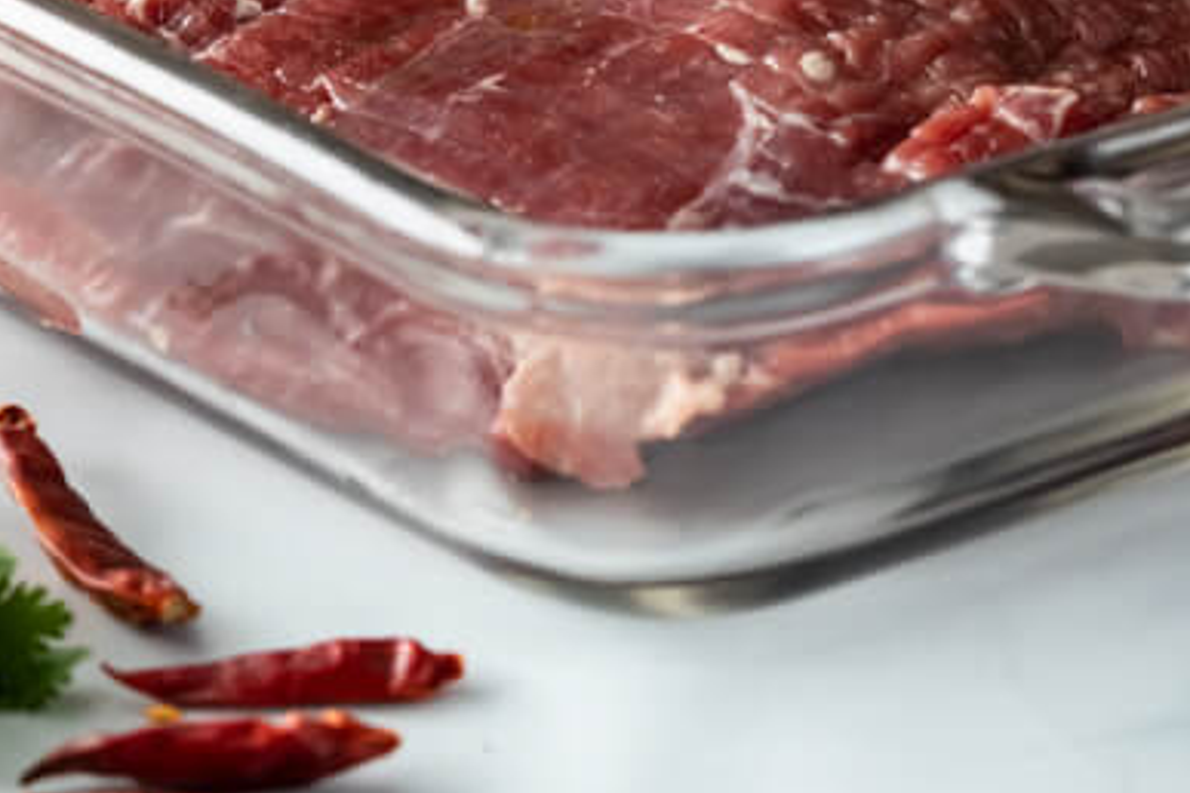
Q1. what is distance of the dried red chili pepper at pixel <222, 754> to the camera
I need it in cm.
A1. 70.9 centimeters from the camera.

